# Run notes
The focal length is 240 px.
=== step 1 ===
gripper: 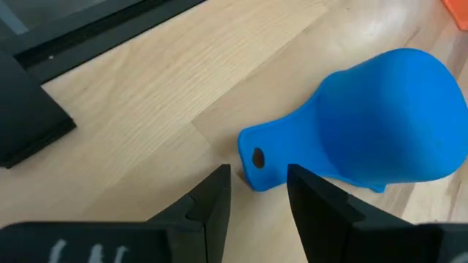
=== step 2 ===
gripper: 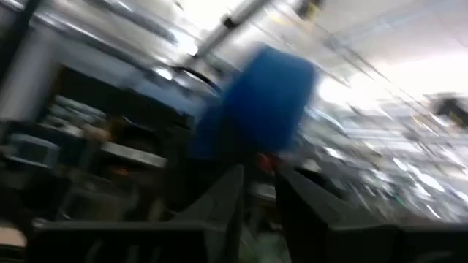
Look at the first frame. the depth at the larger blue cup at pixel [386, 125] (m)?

0.101

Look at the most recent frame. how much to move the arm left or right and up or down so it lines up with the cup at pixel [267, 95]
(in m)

right: 0.010, up: 0.025

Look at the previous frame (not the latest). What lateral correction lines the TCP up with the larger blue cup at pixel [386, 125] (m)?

right: 0.055

